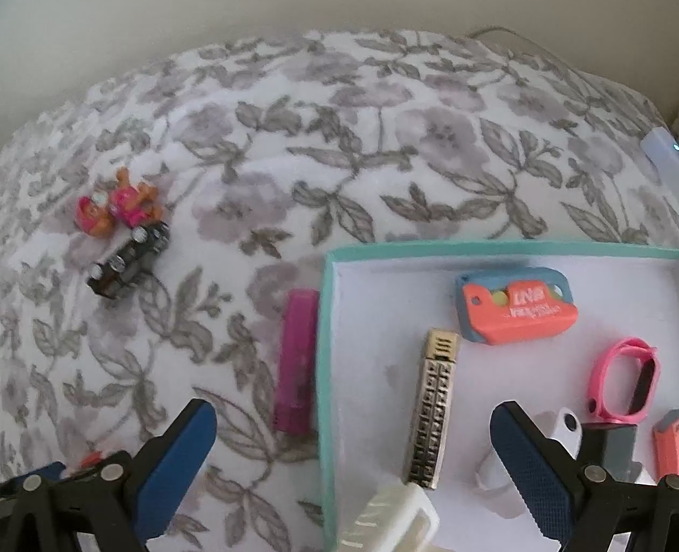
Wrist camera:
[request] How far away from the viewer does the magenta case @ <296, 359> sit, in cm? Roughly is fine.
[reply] around 17 centimeters
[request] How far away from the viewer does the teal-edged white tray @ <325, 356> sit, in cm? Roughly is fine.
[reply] around 16 centimeters
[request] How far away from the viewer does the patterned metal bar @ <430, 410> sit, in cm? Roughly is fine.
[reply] around 14 centimeters
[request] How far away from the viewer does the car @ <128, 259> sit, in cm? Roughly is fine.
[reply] around 19 centimeters
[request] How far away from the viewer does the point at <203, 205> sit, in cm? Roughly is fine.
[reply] around 23 centimeters
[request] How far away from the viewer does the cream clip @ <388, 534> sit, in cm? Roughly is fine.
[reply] around 11 centimeters
